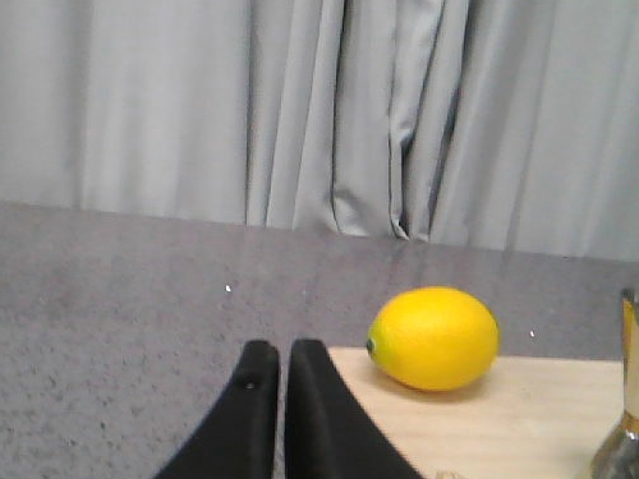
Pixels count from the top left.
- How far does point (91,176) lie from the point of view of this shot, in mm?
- roughly 732 millimetres
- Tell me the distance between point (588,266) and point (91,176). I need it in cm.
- roughly 61.5 centimetres
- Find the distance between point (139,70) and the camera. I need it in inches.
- roughly 27.9 inches
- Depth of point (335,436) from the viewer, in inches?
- roughly 3.3 inches
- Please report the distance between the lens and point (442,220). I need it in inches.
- roughly 31.3 inches
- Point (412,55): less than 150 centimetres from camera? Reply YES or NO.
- YES
